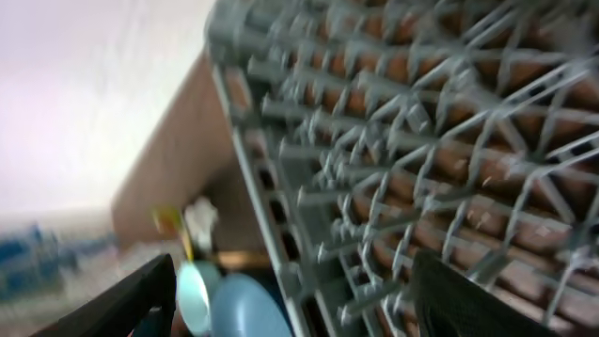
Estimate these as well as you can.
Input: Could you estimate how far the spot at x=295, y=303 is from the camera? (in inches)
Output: I'd say 11.1 in.
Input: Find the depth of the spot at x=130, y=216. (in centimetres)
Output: Depth: 93.6 cm.
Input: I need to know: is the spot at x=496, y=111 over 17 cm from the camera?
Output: Yes
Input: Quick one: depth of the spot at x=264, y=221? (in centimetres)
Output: It's roughly 30.7 cm from the lens.
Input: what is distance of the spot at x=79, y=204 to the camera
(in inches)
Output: I'd say 39.8 in.
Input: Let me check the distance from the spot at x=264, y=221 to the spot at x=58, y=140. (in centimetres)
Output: Just about 66.1 cm.
